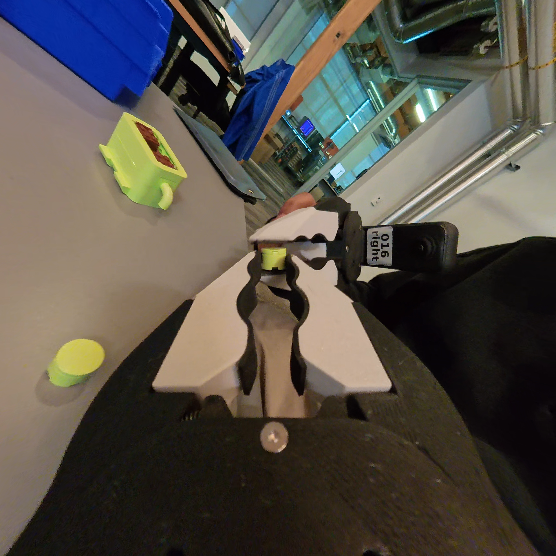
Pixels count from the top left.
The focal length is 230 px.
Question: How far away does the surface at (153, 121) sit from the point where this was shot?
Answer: Around 32.4 centimetres

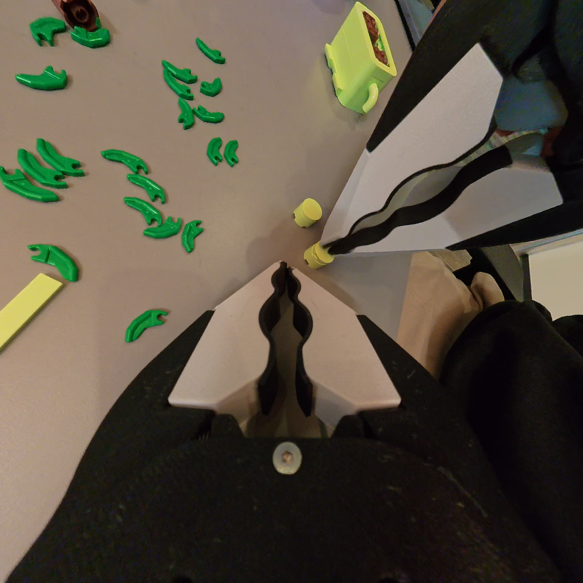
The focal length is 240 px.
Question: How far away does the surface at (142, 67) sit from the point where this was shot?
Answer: Around 13.9 centimetres

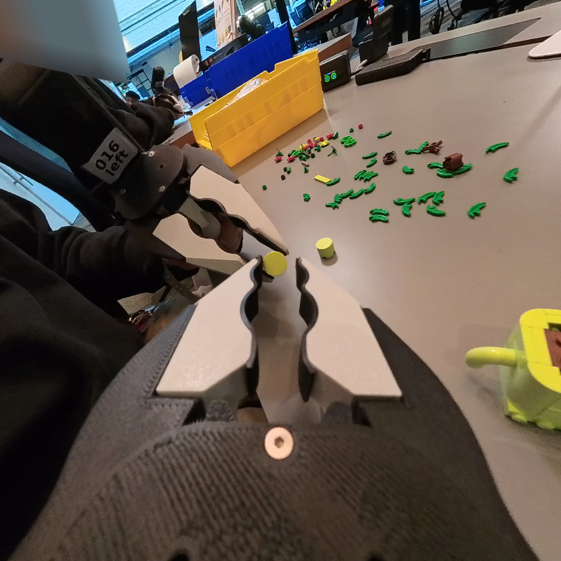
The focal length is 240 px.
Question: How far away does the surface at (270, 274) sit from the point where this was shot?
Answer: Around 15.3 centimetres

